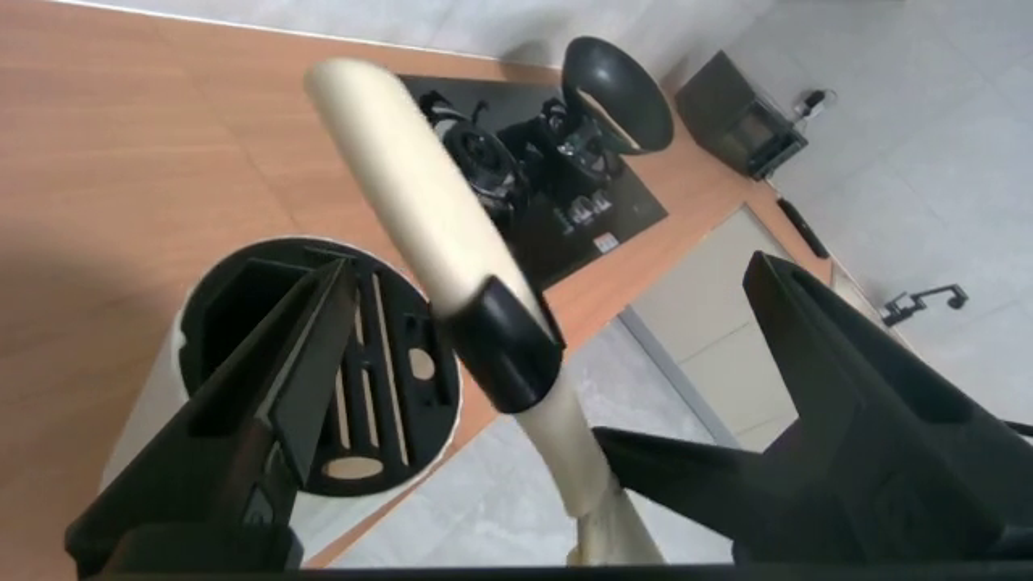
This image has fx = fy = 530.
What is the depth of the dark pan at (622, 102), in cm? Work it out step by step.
Physical size ≈ 27.0 cm
Endpoints: (566, 51), (667, 144)
Size in the image = √((667 - 566)² + (144 - 51)²) = 137 px
Depth = focal length × physical size / size in the image = 530 × 27.0 / 137 = 104.5 cm
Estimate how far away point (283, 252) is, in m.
0.262
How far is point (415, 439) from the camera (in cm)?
25.4
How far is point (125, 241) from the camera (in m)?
0.419
